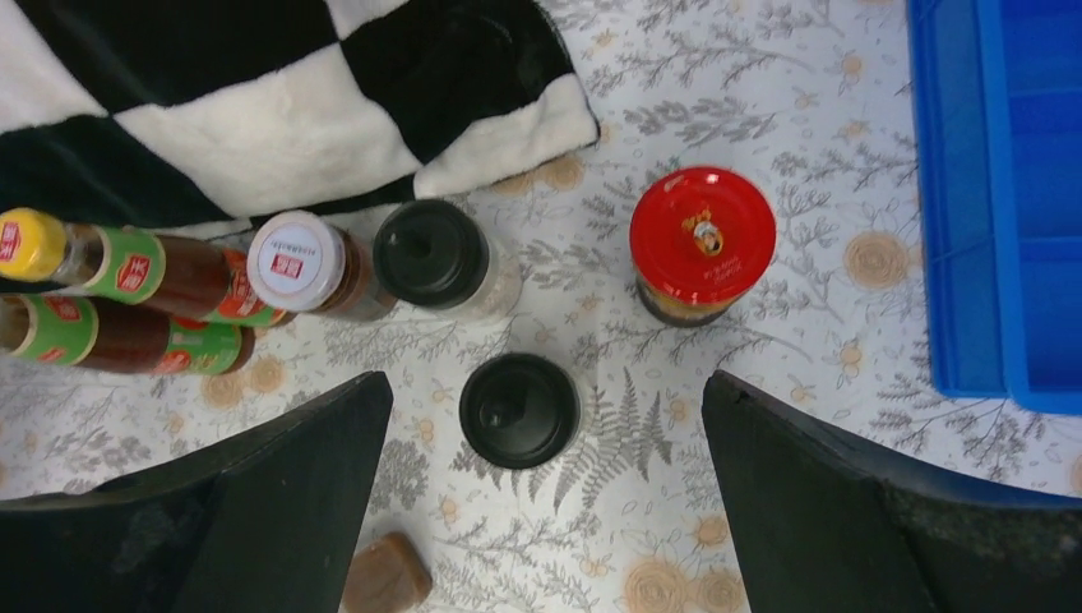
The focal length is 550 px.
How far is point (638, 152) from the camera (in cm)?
40.1
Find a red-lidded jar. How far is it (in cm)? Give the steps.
Location: (704, 226)
Edges: (630, 247), (773, 247)
Apparent span = 773 − 630 = 143 px
Physical span ≈ 6.4 cm
Depth = focal length × physical span / apparent span = 550 × 6.4 / 143 = 24.6 cm
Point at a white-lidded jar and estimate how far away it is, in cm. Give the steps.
Location: (309, 262)
Edges: (315, 313), (332, 226)
Apparent span = √((332 − 315)² + (313 − 226)²) = 89 px
Physical span ≈ 5.4 cm
Depth = focal length × physical span / apparent span = 550 × 5.4 / 89 = 33.4 cm
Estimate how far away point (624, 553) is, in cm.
37.0
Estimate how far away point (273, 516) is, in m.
0.088
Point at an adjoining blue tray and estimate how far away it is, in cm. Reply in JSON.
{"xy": [997, 47], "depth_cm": 28.4}
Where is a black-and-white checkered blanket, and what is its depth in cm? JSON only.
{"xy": [197, 111], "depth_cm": 31.8}
